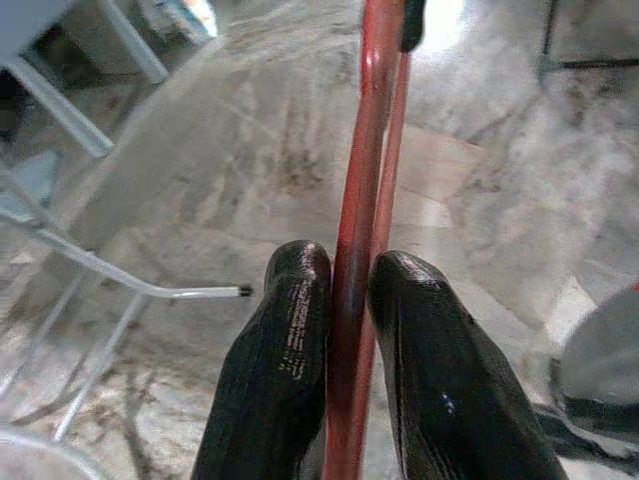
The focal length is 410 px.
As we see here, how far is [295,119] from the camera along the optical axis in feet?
4.233

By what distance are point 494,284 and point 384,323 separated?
830 millimetres

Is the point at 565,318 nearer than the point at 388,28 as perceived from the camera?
No

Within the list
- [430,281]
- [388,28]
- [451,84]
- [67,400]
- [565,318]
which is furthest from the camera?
[451,84]

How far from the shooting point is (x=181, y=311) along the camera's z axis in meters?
0.998

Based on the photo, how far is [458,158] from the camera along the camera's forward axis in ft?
3.371

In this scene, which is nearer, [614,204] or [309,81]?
[614,204]

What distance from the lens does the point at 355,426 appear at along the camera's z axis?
89 mm

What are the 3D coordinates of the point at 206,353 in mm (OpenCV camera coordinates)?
(-267, 254, 919)

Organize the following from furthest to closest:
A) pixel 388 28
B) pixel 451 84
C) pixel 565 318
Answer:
pixel 451 84 > pixel 565 318 > pixel 388 28

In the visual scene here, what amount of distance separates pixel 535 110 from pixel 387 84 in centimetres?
112.2

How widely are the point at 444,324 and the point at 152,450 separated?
37.52 inches

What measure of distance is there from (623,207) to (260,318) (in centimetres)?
100.9

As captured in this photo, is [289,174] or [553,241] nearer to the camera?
[553,241]

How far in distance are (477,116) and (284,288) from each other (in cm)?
114.9

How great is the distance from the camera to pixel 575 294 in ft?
2.563

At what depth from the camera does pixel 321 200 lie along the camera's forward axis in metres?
1.071

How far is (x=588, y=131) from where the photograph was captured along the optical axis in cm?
96.8

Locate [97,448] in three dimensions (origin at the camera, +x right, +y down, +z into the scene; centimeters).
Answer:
(-48.6, 44.3, 86.8)

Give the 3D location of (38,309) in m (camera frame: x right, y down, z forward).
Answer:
(-0.804, 0.192, 1.139)

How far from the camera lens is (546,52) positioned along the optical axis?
1065mm

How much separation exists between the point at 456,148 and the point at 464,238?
0.273 metres

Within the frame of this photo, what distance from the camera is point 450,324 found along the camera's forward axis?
0.216 feet
